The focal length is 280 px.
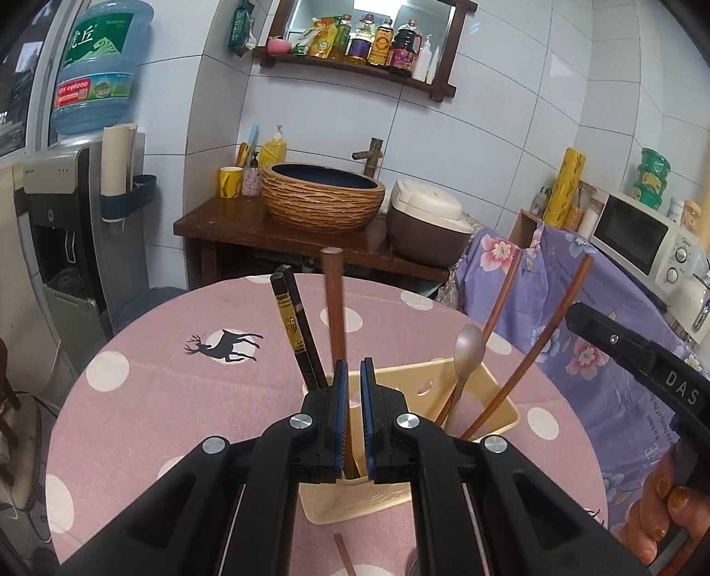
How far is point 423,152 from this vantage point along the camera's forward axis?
1.017 metres

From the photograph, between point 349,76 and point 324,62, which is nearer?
point 324,62

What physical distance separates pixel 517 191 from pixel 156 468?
145.4 centimetres

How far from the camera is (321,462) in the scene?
0.065 meters

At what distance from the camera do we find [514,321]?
29.28 inches

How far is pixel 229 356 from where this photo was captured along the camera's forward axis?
1.117 ft

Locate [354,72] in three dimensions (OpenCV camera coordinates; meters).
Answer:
(-0.003, -0.813, 0.832)

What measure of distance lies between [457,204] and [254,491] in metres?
0.735

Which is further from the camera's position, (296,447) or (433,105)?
(433,105)

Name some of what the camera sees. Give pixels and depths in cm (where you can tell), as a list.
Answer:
- water dispenser (64, 217)
- basin (324, 198): 68.3 cm
- brown chopstick (334, 309)
- metal spoon (468, 350): 19.1 cm
- round table (170, 377): 28.2 cm
- cream plastic utensil holder (506, 417): 17.1 cm

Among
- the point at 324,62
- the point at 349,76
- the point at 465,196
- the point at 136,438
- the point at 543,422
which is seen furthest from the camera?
the point at 465,196

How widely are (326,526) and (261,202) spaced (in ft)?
3.057

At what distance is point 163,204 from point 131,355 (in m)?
0.593

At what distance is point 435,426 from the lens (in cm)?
7.4

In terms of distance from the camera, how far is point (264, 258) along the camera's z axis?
3.029 feet

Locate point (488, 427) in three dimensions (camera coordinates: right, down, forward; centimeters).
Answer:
(10.4, 10.8, 18.3)

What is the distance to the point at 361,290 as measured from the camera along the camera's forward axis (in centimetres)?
55.9

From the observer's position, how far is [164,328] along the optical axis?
343 millimetres
